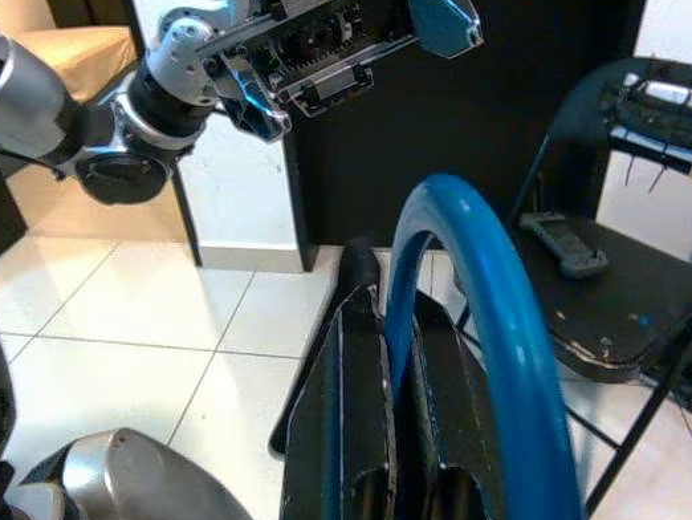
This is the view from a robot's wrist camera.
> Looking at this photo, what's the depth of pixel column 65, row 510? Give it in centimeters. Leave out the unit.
34.4
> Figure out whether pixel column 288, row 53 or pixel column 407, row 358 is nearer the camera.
pixel column 407, row 358
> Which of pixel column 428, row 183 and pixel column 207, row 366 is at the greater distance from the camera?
pixel column 207, row 366
